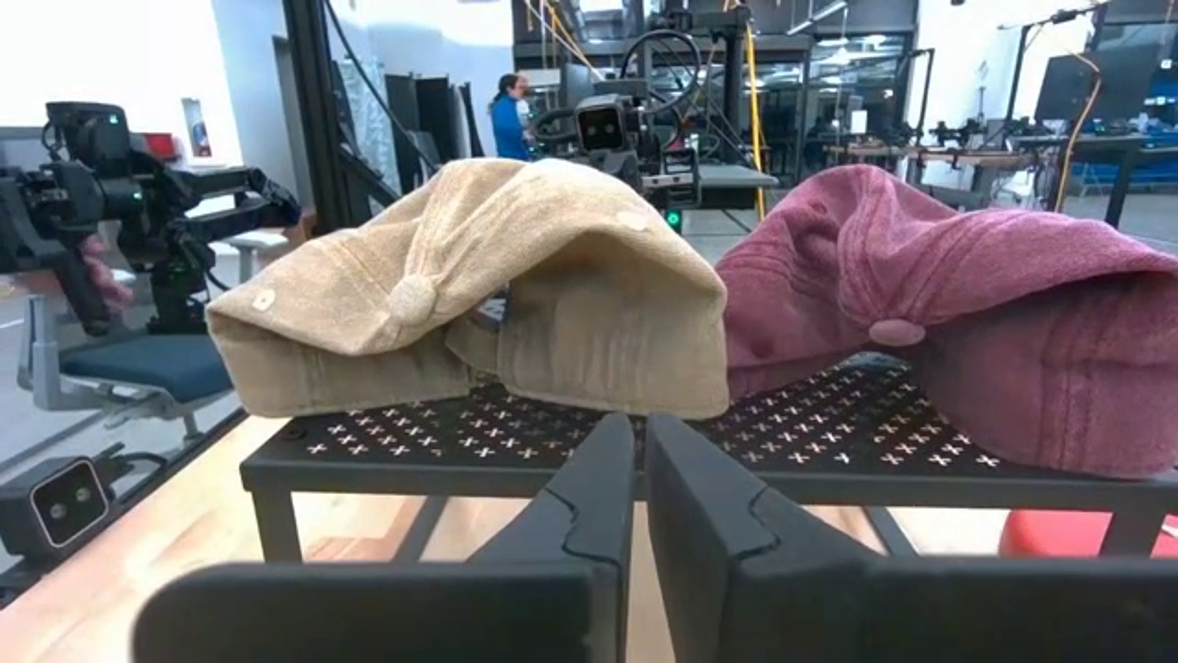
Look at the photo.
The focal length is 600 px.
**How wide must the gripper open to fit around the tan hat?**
About 9.8 centimeters

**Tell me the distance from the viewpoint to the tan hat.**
About 21.2 centimeters

